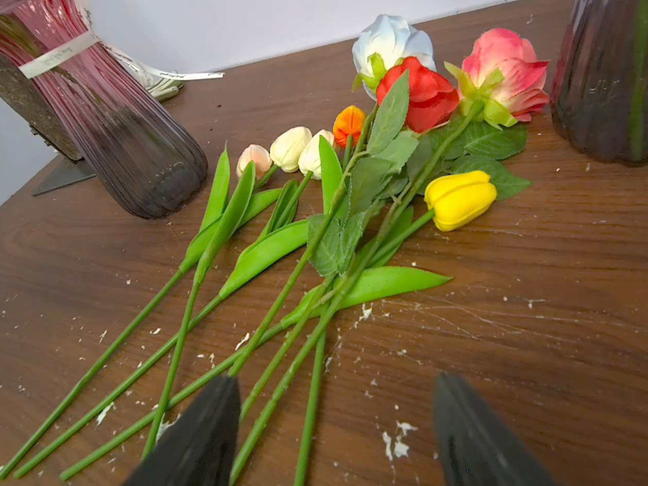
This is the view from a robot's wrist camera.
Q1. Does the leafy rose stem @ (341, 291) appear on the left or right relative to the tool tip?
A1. Right.

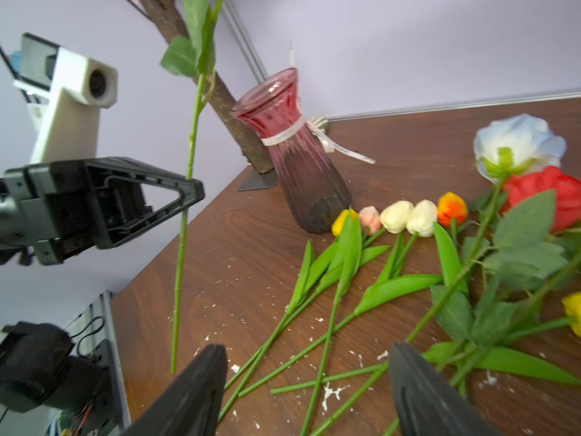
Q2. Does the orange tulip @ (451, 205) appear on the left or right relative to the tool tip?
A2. Right.

